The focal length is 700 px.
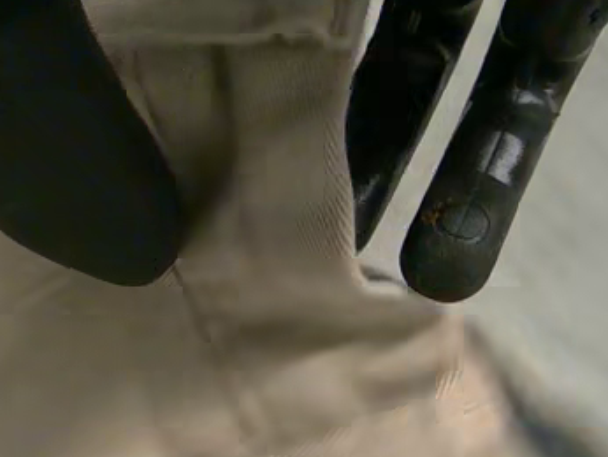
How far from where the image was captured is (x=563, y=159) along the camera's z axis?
580 millimetres

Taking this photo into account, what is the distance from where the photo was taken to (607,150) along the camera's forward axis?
0.568 m

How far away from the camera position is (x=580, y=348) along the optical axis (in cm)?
56.1

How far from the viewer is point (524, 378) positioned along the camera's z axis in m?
0.576

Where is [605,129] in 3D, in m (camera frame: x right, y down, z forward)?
(0.232, -0.076, 0.569)

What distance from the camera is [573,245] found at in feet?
1.871

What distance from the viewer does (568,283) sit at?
56.9 cm

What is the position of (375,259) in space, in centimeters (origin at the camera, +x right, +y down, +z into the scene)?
(6.3, 2.9, 64.1)

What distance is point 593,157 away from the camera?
57.2cm

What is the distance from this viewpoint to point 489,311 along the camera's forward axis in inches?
23.33

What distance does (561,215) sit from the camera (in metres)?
0.576
